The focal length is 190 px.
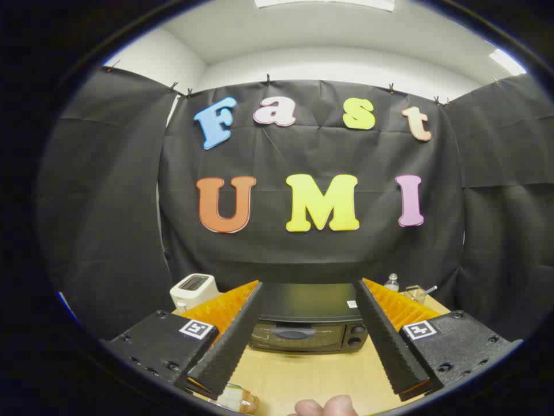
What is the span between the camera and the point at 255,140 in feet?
3.121

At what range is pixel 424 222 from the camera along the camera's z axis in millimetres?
773

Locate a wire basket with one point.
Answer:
(418, 294)

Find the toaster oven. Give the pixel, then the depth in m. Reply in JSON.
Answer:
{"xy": [308, 323], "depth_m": 0.349}

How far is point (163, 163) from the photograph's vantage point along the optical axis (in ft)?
3.101

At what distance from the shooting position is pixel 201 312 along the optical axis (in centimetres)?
8.9

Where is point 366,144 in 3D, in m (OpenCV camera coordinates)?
(0.481, -0.418, 0.895)

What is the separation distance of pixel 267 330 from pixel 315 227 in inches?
23.45

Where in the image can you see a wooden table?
(314, 376)

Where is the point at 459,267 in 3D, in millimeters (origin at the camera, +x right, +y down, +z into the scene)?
(1116, 444, 666)

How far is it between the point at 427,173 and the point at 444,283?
81.7 centimetres

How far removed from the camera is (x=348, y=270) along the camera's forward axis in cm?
80.4

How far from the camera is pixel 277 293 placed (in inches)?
19.98

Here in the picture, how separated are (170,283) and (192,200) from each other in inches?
24.79

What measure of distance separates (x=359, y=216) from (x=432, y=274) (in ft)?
2.072

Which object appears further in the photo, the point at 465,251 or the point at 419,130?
the point at 419,130

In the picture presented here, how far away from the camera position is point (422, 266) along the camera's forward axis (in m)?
0.744

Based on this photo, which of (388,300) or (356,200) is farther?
(356,200)

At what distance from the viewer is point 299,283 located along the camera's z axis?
2.716 ft
